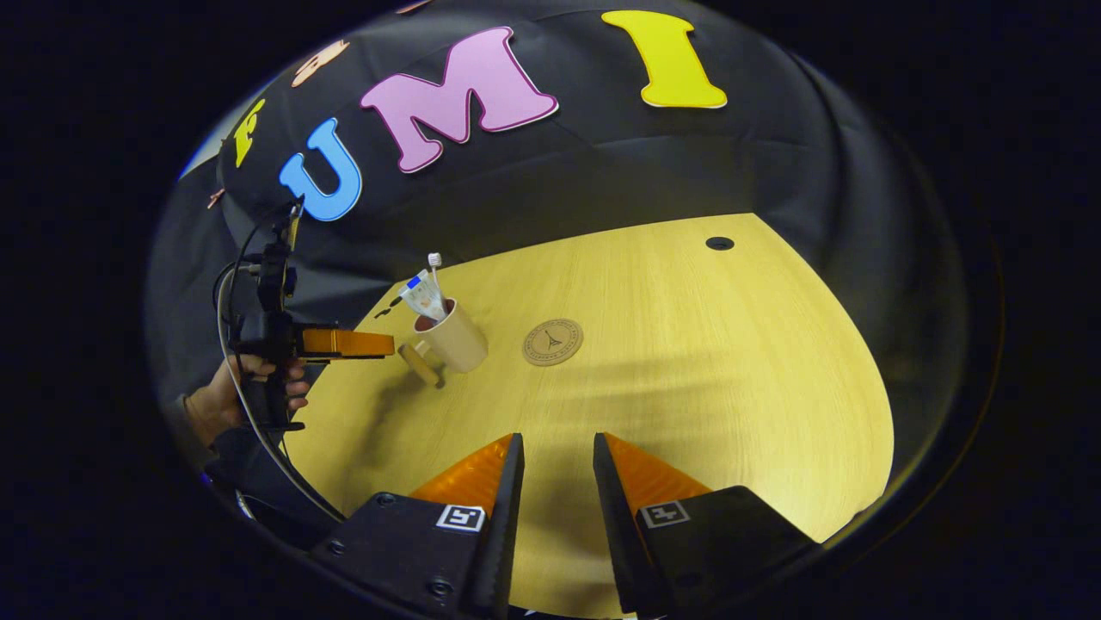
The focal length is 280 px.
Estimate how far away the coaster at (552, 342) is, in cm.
40.4
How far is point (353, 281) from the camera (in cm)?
81.9
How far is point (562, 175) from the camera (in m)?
0.491
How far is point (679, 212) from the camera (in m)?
0.520
